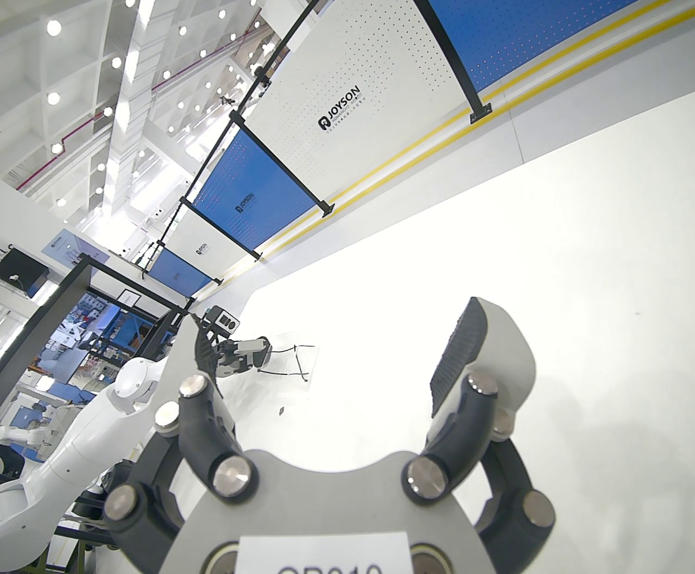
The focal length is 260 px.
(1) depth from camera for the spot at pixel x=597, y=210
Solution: 0.24 metres
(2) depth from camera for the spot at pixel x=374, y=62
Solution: 1.44 metres
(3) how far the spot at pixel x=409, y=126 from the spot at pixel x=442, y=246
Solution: 1.71 metres
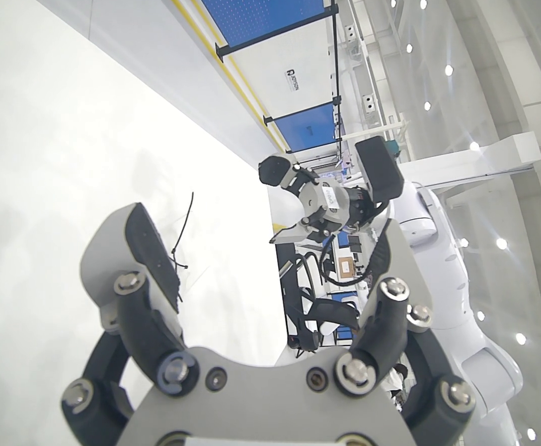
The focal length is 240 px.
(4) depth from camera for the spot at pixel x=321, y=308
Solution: 1.59 metres
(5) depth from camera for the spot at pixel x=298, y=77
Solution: 2.64 metres
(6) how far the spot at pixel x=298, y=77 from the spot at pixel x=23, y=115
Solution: 2.96 metres
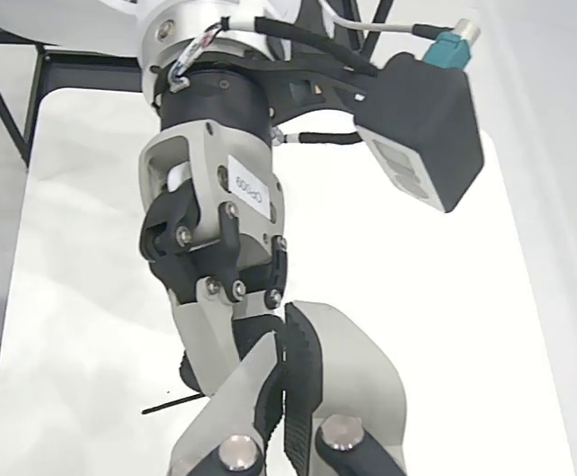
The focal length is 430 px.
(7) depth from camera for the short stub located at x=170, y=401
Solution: 0.40 metres
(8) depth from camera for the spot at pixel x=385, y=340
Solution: 0.46 metres
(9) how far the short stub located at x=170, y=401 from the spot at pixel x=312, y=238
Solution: 0.23 metres
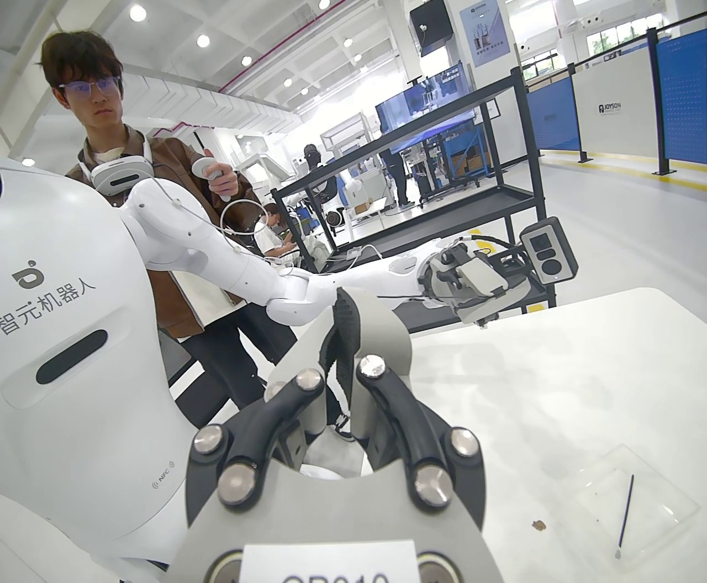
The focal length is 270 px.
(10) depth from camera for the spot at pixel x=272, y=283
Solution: 0.53 metres
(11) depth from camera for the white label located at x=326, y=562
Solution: 0.05 metres
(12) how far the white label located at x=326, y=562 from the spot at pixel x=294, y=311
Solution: 0.50 metres
